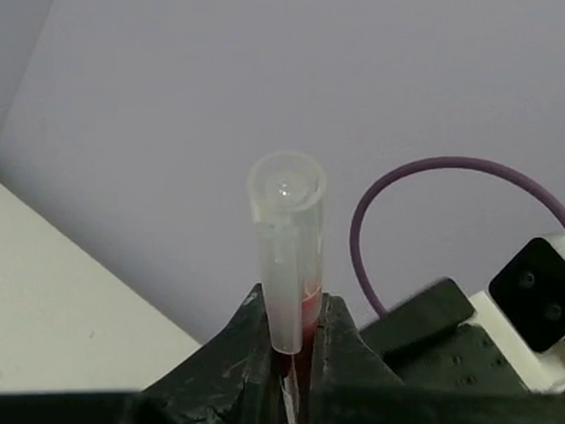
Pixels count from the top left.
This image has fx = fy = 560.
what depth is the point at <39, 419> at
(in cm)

Around 3.3 cm.

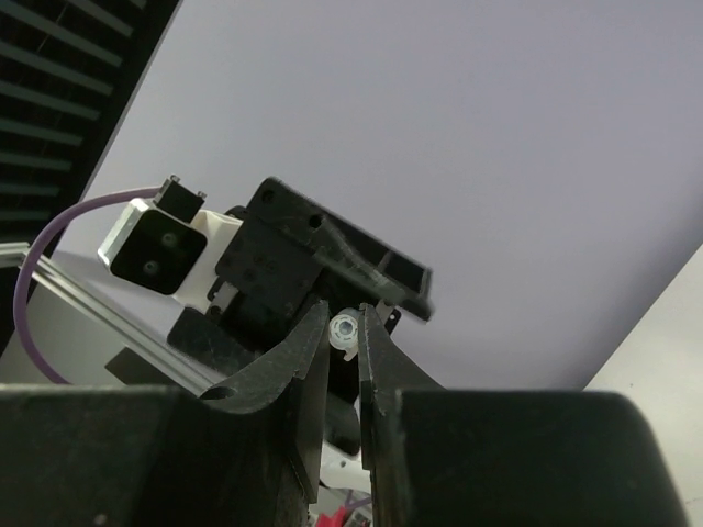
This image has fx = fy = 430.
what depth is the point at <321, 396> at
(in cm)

Around 11.7 cm.

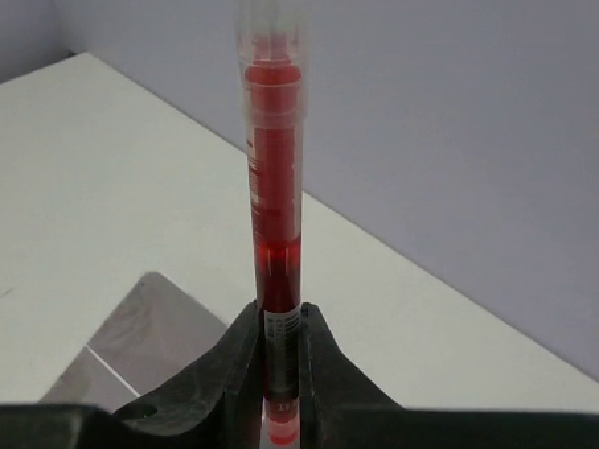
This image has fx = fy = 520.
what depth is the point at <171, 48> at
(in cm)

Around 55.5 cm.

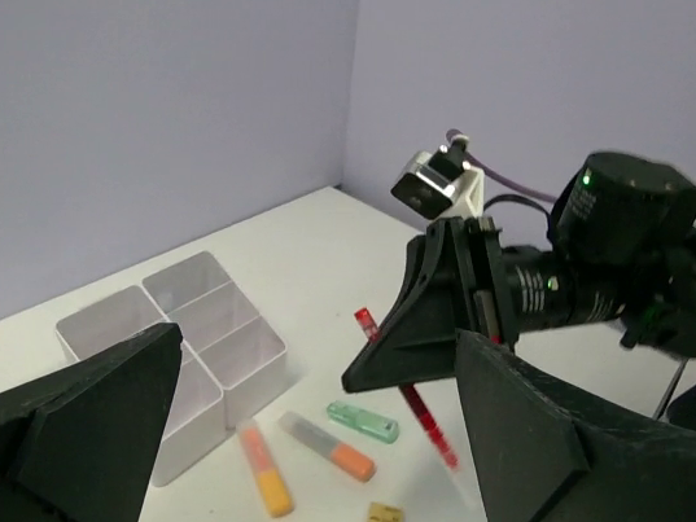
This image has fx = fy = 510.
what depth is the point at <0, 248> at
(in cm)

Around 62.8 cm.

